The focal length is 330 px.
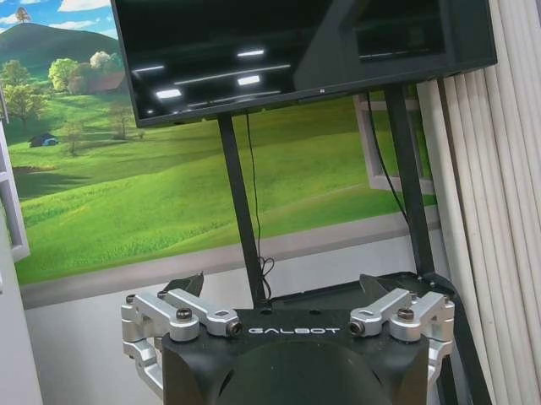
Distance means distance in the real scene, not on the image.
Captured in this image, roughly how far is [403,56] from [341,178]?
0.405 metres

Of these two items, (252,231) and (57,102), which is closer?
(252,231)

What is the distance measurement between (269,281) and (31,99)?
99.9 centimetres

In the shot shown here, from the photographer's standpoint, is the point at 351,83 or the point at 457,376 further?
the point at 457,376

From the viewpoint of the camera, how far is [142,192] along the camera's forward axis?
1103mm

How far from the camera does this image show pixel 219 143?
1100 millimetres

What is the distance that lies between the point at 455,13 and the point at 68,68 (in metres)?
1.176

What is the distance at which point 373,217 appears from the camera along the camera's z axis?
111.4 centimetres

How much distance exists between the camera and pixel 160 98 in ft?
2.729

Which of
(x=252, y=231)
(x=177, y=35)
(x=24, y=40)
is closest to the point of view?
(x=177, y=35)

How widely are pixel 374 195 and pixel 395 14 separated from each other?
1.745 feet

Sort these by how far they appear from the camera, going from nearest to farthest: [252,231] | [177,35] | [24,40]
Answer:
[177,35] → [252,231] → [24,40]

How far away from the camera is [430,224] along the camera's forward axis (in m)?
1.118

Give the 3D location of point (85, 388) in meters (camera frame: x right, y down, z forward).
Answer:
(-0.620, 0.632, 1.126)

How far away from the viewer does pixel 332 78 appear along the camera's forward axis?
0.854 metres

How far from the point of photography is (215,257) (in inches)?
43.83

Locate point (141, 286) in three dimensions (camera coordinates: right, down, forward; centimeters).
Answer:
(-42.1, 27.6, 111.4)

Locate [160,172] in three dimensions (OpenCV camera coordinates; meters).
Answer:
(-0.354, -0.108, 1.102)

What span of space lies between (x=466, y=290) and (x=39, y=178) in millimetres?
1411

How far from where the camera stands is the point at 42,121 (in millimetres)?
1092

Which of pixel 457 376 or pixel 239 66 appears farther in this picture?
pixel 457 376

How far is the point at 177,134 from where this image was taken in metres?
1.097

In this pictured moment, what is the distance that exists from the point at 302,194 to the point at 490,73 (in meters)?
0.659
